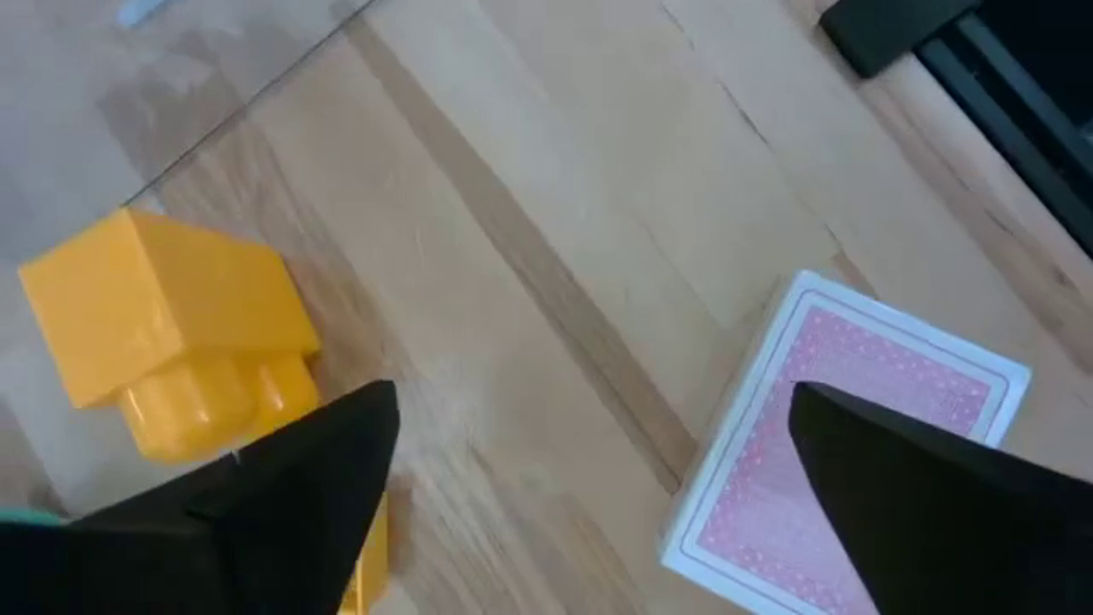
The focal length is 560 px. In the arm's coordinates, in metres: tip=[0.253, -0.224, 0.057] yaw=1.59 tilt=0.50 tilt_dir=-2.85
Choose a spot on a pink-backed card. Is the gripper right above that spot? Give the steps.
Pink-backed card: at (786, 506)
Where the gripper would land: (613, 400)
Gap right in the picture: about 0.046 m
Gap up in the picture: about -0.028 m
Picture right, in the arm's axes = (cos(yaw), sin(yaw)) = (cos(1.59), sin(1.59)) = (-0.019, 1.000)
Picture up, in the arm's axes = (-sin(yaw), cos(yaw)) = (-1.000, -0.019)
Move = gap right * picture right + gap up * picture up = 0.046 * (-0.019, 1.000) + (-0.028) * (-1.000, -0.019) = (0.027, 0.047) m
Goal = tip + move = (0.253, -0.224) + (0.027, 0.047) = (0.280, -0.177) m
Length of the move = sqrt(0.027^2 + 0.047^2) = 0.054 m
Lined up (within 0.02 m)? 0.054 >= 0.02, so no
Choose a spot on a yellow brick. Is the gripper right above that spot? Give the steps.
Yellow brick: at (171, 333)
Where the gripper would land: (613, 400)
Gap right in the picture: about -0.099 m
Gap up in the picture: about 0.016 m
Picture right, in the arm's axes = (cos(yaw), sin(yaw)) = (cos(1.59), sin(1.59)) = (-0.019, 1.000)
Picture up, in the arm's axes = (-sin(yaw), cos(yaw)) = (-1.000, -0.019)
Move = gap right * picture right + gap up * picture up = -0.099 * (-0.019, 1.000) + 0.016 * (-1.000, -0.019) = (-0.014, -0.099) m
Goal = tip + move = (0.253, -0.224) + (-0.014, -0.099) = (0.239, -0.323) m
Length of the move = sqrt((-0.014)^2 + (-0.099)^2) = 0.100 m
Lined up (within 0.02 m)? 0.100 >= 0.02, so no
